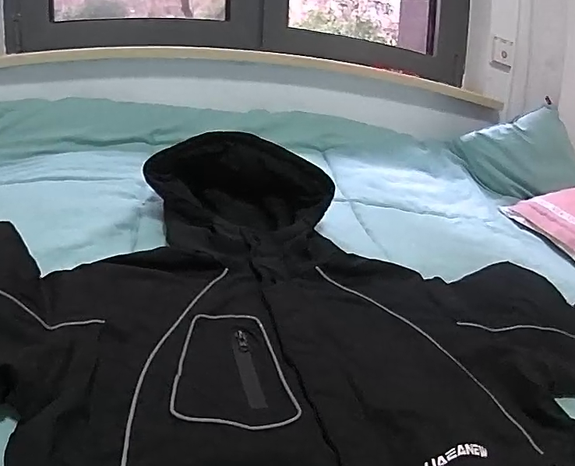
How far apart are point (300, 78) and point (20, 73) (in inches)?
25.15

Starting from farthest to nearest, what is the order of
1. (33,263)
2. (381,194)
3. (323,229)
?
(381,194) > (323,229) > (33,263)

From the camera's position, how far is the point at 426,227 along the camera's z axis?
2.832 ft

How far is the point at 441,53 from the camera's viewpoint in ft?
4.31

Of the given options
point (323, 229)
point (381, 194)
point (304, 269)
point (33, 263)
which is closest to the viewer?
point (33, 263)

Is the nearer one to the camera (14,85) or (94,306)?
(94,306)

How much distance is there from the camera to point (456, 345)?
1.691 feet

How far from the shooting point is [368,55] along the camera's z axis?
125.8cm

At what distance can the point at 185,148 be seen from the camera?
0.69 m

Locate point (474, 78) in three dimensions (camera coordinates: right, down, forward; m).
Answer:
(0.568, -0.470, 1.304)

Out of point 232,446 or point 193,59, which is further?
point 193,59

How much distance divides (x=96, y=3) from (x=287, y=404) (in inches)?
42.73

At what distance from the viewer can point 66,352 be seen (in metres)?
0.35

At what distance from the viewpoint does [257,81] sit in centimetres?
110.4

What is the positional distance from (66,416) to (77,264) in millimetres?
276

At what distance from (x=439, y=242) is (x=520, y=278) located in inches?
7.84

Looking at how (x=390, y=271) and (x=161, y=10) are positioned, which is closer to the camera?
(x=390, y=271)

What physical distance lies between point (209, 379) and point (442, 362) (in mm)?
249

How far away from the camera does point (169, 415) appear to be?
0.34 metres

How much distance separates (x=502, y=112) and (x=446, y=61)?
21.3 cm

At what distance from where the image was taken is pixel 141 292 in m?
0.49

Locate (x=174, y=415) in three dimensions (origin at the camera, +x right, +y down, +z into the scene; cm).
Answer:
(-8.4, 13.9, 34.2)

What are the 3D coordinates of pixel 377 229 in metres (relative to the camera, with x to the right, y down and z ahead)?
(0.153, -0.011, 0.814)
